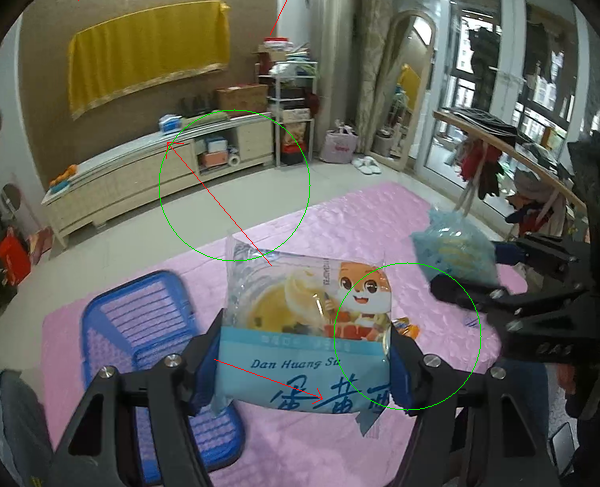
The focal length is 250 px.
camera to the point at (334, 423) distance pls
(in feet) From where the picture was taken, the point at (334, 423) is about 0.8 feet away.
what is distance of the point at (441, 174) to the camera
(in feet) The camera depth at the point at (441, 174) is 5.1 feet.
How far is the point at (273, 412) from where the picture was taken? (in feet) In this image, the depth of the point at (273, 412) is roughly 0.9 feet.
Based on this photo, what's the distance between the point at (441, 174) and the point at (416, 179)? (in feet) The Euclidean distance from the point at (441, 174) to the point at (416, 179) measures 0.7 feet.
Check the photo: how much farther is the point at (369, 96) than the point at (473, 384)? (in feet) The point at (369, 96) is more remote from the camera than the point at (473, 384) by 4.9 feet.
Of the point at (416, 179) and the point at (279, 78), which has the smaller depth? Looking at the point at (416, 179) and the point at (279, 78), what sits nearer the lens is the point at (279, 78).
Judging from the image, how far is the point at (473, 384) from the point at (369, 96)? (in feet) Between the point at (473, 384) and the point at (369, 96), the distance is 6.4 feet.
